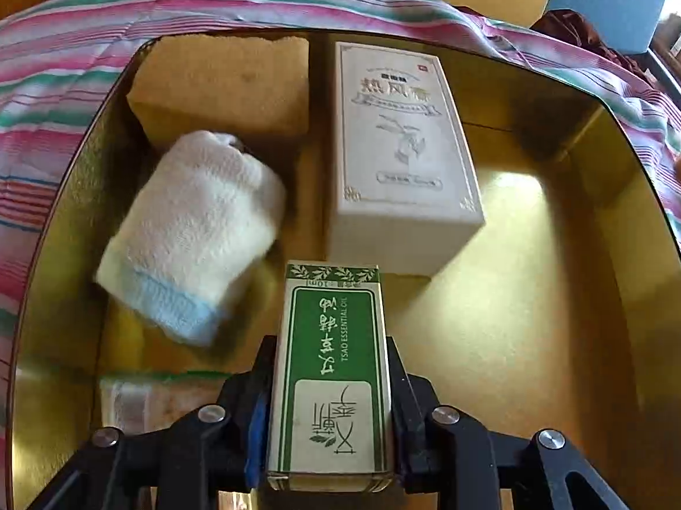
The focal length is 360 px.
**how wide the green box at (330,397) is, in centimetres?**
3.1

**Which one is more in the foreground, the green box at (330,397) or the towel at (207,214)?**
green box

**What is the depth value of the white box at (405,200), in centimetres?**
11.0

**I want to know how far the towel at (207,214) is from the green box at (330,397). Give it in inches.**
2.7

